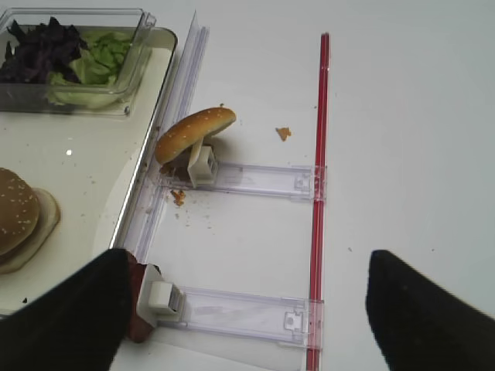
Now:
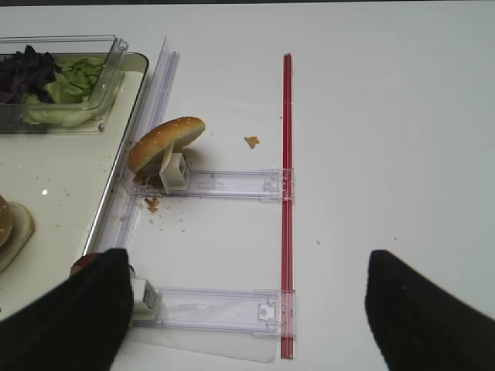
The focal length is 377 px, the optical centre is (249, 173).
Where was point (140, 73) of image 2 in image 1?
[168, 51]
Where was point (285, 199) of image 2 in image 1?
[316, 200]
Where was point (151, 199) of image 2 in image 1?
[177, 191]
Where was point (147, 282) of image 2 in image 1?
[173, 285]
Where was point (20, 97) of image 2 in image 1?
[45, 74]
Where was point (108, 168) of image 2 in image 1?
[135, 156]
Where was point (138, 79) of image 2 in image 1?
[166, 57]
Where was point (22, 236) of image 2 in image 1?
[48, 225]
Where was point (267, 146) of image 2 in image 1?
[300, 139]
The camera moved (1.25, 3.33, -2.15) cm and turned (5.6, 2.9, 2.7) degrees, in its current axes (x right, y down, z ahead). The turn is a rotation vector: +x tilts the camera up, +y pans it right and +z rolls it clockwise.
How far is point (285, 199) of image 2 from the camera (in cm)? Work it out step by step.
In image 1: (316, 200)
Lens distortion: small
With the camera's turn undone = (316, 200) rotated by (-5.6, -2.9, -2.7) degrees = (299, 234)
Shift in y = 234 − 199 = 35 px
Pixels from centre = 234 − 173 = 61 px
Depth = (focal length × move down − pixels from centre × move ahead) ÷ shift = (377 × 3.33 − 61 × (-2.15)) ÷ 35 = (1255.41 − (-131.15)) ÷ 35 = 1386.56 ÷ 35 = 39.6 cm
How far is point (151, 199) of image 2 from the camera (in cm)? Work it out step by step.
In image 1: (177, 191)
Lens distortion: small
With the camera's turn undone = (177, 191) rotated by (-5.6, -2.9, -2.7) degrees = (158, 233)
Shift in y = 233 − 199 = 34 px
Pixels from centre = 233 − 173 = 60 px
Depth = (focal length × move down − pixels from centre × move ahead) ÷ shift = (377 × 3.33 − 60 × (-2.15)) ÷ 34 = (1255.41 − (-129)) ÷ 34 = 1384.41 ÷ 34 = 40.7 cm
